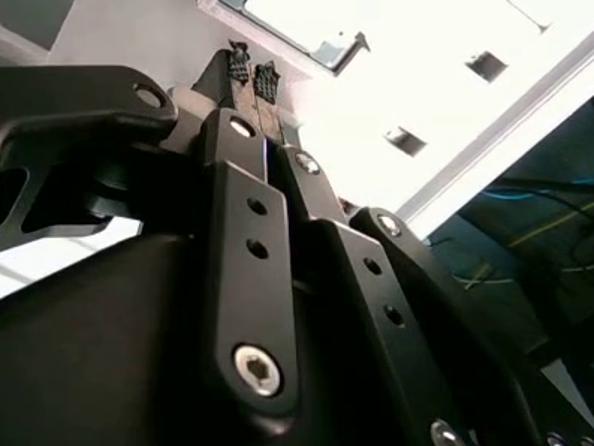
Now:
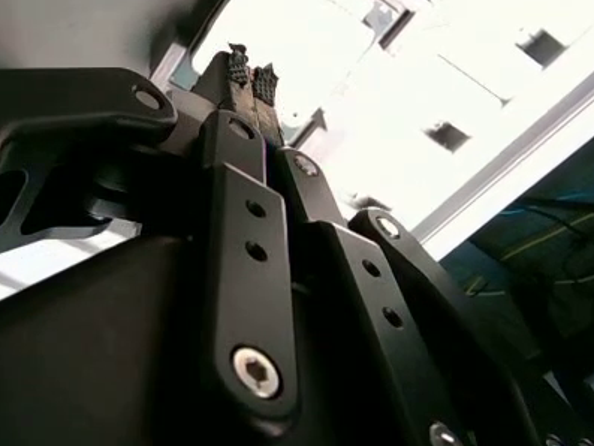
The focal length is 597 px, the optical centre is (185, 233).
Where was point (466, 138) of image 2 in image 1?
[503, 67]
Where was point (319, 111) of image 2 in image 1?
[360, 34]
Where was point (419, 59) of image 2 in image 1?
out of view
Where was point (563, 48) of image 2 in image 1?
out of view
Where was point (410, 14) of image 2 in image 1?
out of view
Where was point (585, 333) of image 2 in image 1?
[592, 321]
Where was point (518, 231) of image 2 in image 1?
[526, 217]
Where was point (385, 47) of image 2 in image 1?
out of view
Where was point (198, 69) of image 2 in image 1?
out of view
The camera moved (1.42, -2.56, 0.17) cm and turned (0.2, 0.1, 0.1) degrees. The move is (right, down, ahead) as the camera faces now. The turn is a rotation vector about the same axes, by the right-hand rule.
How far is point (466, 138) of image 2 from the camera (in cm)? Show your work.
In image 1: (503, 67)
Lens distortion: small
With the camera's turn undone = (503, 67) rotated by (-0.2, -0.1, -0.1) degrees = (501, 69)
Parallax in y = 69 - 138 = -69 px
Pixels from centre = 69 - 233 = -164 px
Depth = (focal length * move down - pixels from centre * move ahead) / parallax = (597 * (-2.56) - (-164) * 0.17) / (-69) = (-1528.32 - (-27.88)) / (-69) = -1500.44 / (-69) = 21.7 cm
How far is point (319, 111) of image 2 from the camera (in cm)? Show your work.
In image 1: (360, 34)
Lens distortion: small
With the camera's turn undone = (360, 34) rotated by (-0.2, -0.1, -0.1) degrees = (358, 36)
Parallax in y = 36 - 111 = -75 px
Pixels from centre = 36 - 233 = -197 px
Depth = (focal length * move down - pixels from centre * move ahead) / parallax = (597 * (-2.56) - (-197) * 0.17) / (-75) = (-1528.32 - (-33.49)) / (-75) = -1494.83 / (-75) = 19.9 cm
